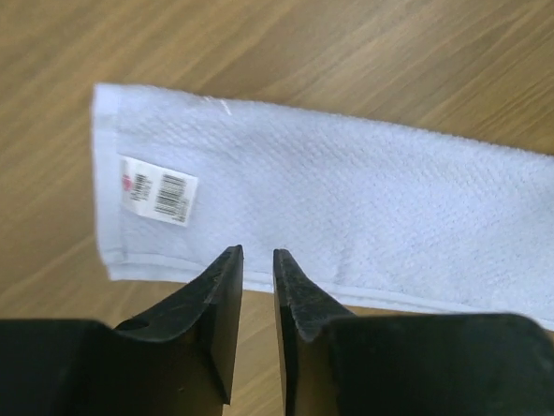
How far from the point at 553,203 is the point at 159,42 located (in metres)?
0.276

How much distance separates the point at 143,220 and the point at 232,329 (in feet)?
0.456

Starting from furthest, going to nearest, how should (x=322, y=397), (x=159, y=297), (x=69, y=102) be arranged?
(x=159, y=297) → (x=69, y=102) → (x=322, y=397)

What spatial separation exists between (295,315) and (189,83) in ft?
0.580

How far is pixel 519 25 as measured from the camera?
0.227 m

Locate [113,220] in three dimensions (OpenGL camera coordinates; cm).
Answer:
(-10.2, -0.8, -22.6)

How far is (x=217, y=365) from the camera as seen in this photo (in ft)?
0.261

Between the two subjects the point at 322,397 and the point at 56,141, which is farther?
the point at 56,141

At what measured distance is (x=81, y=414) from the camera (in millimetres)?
31

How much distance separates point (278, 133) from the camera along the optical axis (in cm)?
22.5

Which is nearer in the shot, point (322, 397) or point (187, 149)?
point (322, 397)

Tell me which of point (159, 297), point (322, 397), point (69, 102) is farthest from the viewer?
point (159, 297)

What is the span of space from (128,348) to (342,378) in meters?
0.024

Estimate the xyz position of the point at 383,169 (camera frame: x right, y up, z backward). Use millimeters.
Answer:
(68, 25, -235)

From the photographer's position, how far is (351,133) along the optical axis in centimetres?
23.0

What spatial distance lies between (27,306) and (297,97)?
21.8 centimetres

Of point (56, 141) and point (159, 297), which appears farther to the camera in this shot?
point (159, 297)

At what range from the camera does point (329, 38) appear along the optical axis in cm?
21.9

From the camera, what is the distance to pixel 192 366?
5.8 cm

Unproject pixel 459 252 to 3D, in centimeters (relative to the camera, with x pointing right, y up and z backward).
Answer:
(12.5, -3.0, -25.1)

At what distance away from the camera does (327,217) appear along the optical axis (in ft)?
0.782

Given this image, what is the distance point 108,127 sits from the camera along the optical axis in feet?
0.708

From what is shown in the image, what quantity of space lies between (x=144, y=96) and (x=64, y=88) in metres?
0.046
